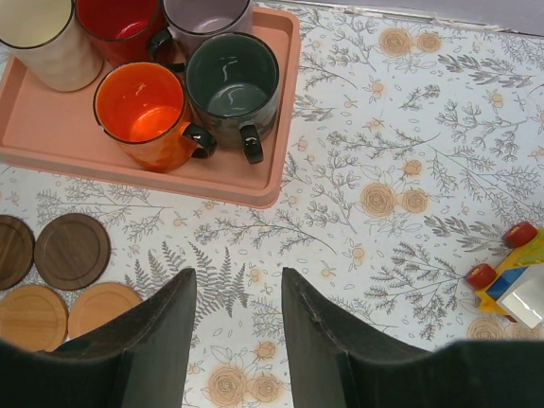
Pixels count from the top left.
**Question:** Hit the pink tray at (43, 129) from its left side, as seen in the image: would it move toward the picture's middle?
**Answer:** yes

**Question:** Coming at the small toy car at (509, 290) from the side nearest the gripper: is that from the right or left in the image?
**Answer:** left

**Question:** To get the pink tray at (43, 129) out of the picture by the longest sideways route, do I slide it right or left?
**Answer:** right

**Question:** Which half of the picture (right or left) would you mask so that the small toy car at (509, 290) disappears?
**Answer:** right

